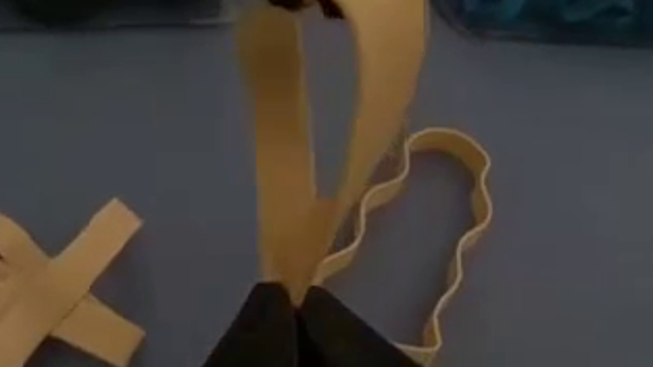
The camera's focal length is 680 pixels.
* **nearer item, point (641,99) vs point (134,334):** point (134,334)
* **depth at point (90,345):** 225 millimeters
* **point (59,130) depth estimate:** 321 millimeters
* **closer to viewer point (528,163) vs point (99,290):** point (99,290)
